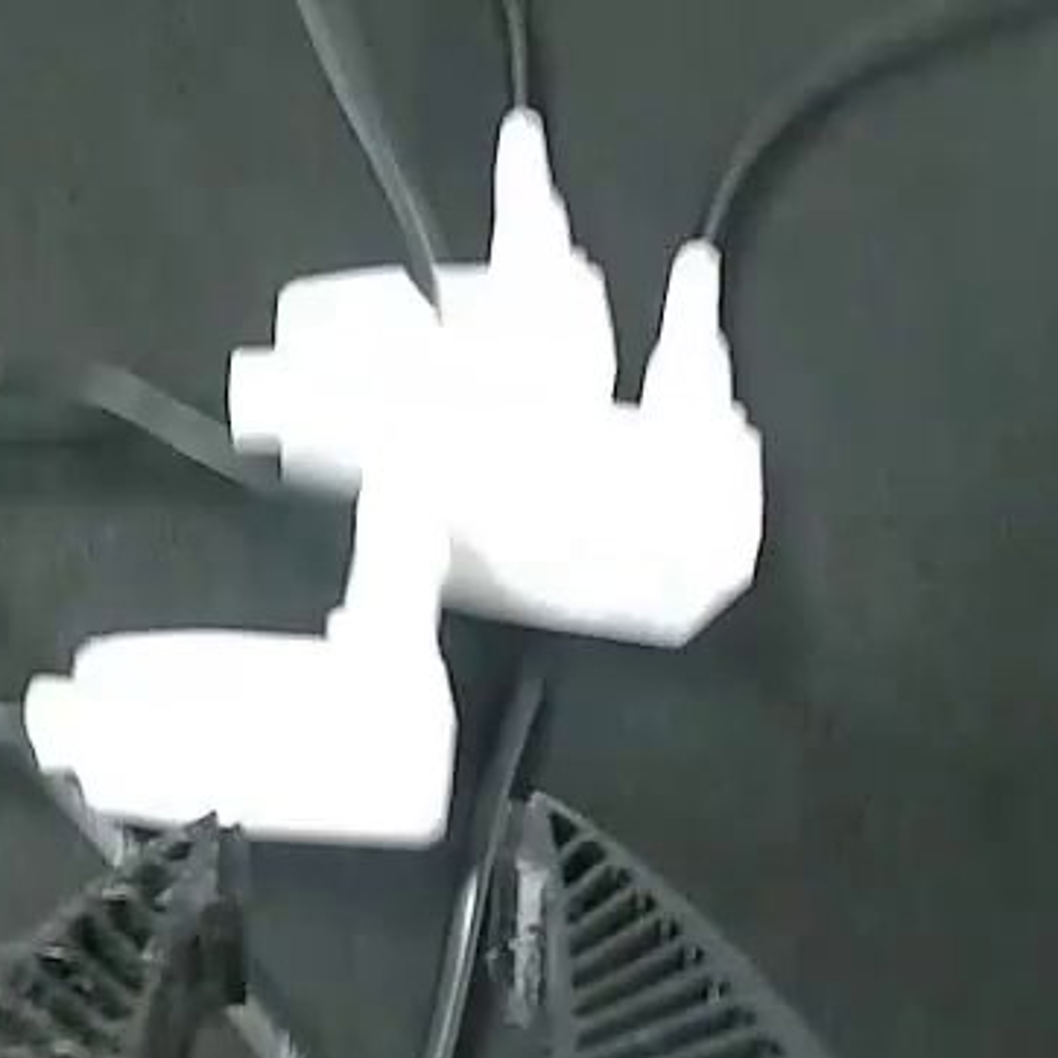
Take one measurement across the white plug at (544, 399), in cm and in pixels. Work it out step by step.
True size ~ 7.0 cm
Endpoints: (372, 269), (755, 558)
Size in pixels = sqrt((755 - 372)**2 + (558 - 269)**2) = 480 px
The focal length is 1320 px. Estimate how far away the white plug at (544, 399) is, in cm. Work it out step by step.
Depth = focal length * true size / size in pixels = 1320 * 7.0 / 480 = 19.2 cm
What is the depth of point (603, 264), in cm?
21.8
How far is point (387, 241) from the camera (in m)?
0.219
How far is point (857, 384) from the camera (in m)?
0.214
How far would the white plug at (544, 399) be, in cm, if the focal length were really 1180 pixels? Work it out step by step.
Depth = focal length * true size / size in pixels = 1180 * 7.0 / 480 = 17.2 cm
